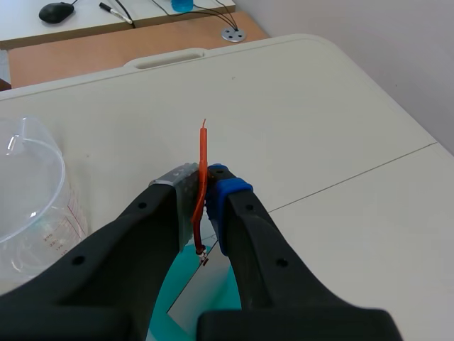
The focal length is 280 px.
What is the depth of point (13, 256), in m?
0.19
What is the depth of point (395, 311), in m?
0.24
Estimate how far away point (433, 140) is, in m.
0.36
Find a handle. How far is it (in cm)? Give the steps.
Position in the image: (150, 62)
Opposite edges: (126, 66), (207, 51)
Size in the image = sqrt((207 - 126)^2 + (66 - 51)^2) = 82 px
Actual size: about 11.8 cm
Depth = focal length * actual size / size in the image = 280 * 11.8 / 82 = 40.3 cm
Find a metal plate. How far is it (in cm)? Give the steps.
Position in the image: (234, 35)
Opposite edges: (221, 33), (246, 37)
Size in the image = sqrt((246 - 221)^2 + (37 - 33)^2) = 25 px
Actual size: about 7.3 cm
Depth = focal length * actual size / size in the image = 280 * 7.3 / 25 = 81.8 cm
